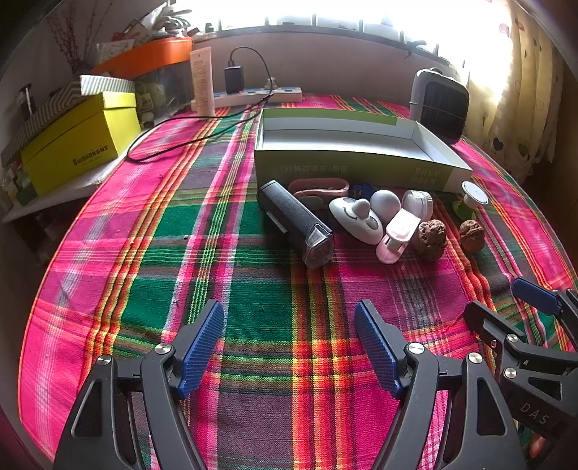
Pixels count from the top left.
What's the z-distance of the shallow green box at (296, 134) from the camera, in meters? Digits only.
0.275

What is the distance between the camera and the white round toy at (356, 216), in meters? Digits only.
0.141

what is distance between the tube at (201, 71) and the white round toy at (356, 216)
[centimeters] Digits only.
37.5

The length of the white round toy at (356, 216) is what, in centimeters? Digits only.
4.1

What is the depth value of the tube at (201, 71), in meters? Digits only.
0.280

